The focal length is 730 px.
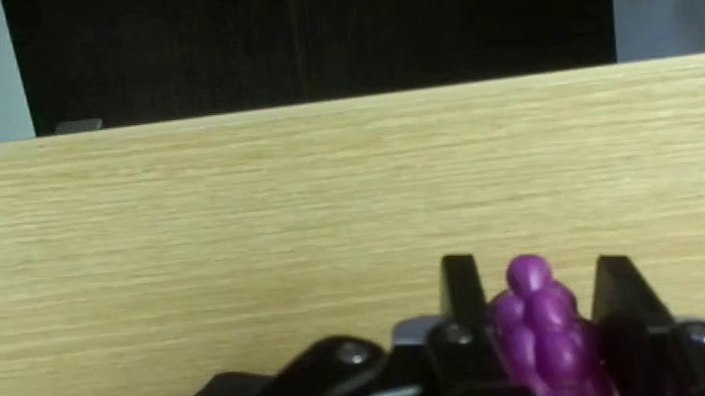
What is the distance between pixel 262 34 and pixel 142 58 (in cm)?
19.4

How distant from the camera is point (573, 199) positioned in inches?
10.10

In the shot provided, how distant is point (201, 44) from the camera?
44.24 inches

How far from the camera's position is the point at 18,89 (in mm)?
1182

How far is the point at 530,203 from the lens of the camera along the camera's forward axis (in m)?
0.260

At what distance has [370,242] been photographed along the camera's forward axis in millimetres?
275

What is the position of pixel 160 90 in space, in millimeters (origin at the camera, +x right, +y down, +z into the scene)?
(-293, -165, 1152)

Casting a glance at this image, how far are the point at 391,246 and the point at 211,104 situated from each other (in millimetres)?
911

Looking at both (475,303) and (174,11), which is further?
(174,11)

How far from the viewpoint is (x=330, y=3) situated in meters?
1.071

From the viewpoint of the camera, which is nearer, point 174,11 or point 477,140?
point 477,140

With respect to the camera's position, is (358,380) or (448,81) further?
(448,81)

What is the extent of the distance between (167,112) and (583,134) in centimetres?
98.4

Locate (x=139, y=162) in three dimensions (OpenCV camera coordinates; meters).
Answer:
(-0.081, -0.014, 0.288)

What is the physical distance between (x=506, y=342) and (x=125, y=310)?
192 millimetres

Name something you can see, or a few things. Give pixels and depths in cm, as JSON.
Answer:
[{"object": "purple grapes", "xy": [560, 353], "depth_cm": 14.8}]

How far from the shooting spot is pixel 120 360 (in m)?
0.306

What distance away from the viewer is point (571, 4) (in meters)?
0.996
